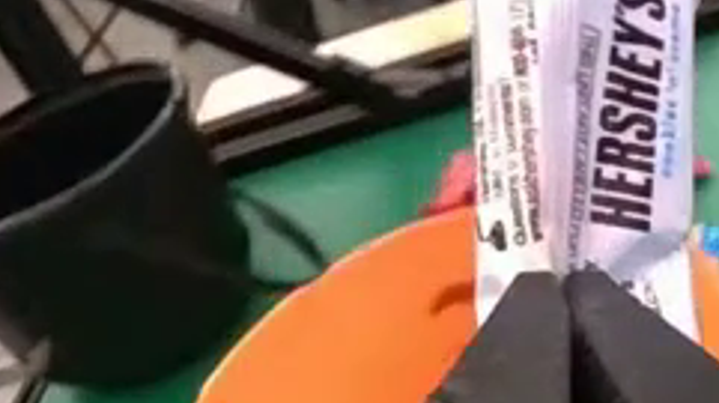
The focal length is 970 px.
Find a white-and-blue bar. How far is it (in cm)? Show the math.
Location: (577, 105)
Edge pixels: (471, 91), (692, 93)
Apparent size = sqrt((692 - 471)**2 + (93 - 91)**2) = 221 px
Actual size ~ 2.9 cm
Depth = focal length * actual size / apparent size = 970 * 2.9 / 221 = 12.7 cm
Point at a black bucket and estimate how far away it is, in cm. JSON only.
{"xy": [73, 216], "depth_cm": 47.0}
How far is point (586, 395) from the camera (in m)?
0.09
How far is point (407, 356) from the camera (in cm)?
36.0
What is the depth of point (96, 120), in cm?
61.1
